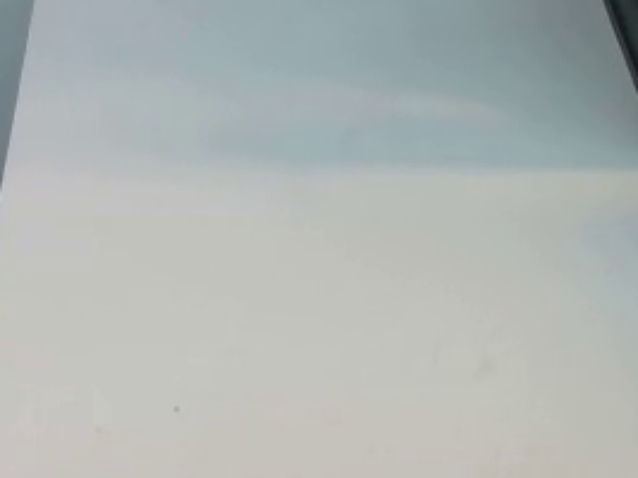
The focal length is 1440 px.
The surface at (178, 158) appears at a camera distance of 41 cm.
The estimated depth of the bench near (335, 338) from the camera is 35 cm.
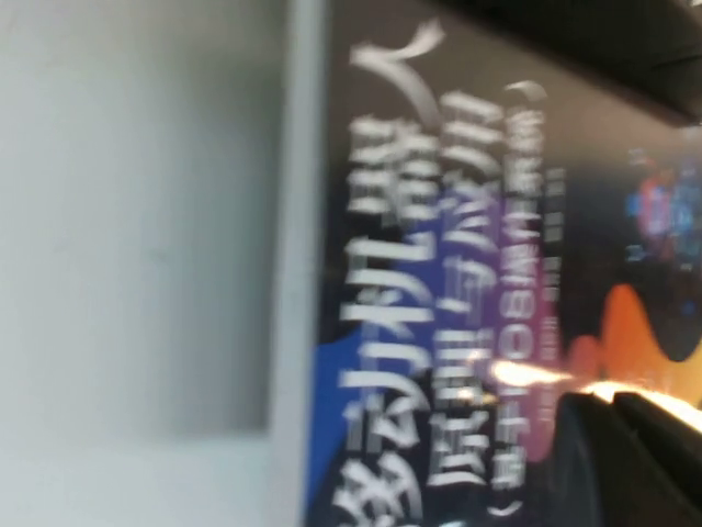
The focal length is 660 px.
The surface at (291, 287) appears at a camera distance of 18 cm.
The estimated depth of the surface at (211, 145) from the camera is 24 cm.
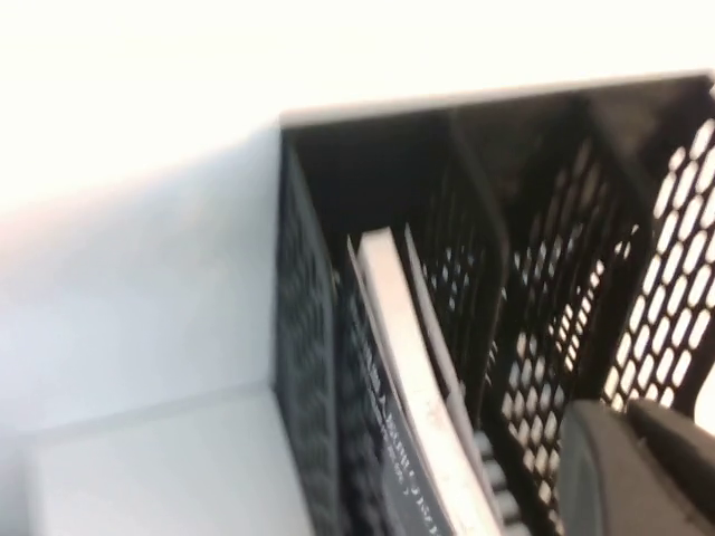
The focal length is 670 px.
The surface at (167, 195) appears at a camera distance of 37 cm.
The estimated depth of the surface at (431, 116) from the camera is 37 cm.
